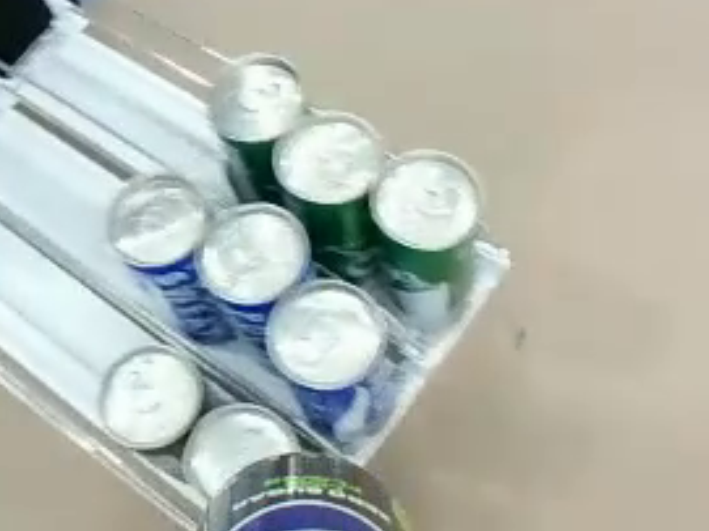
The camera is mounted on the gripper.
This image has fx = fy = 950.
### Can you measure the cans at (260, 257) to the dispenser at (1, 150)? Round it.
30cm

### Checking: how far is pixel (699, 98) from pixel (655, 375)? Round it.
20cm

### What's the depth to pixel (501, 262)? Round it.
57cm

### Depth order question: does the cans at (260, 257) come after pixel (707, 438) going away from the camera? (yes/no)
no

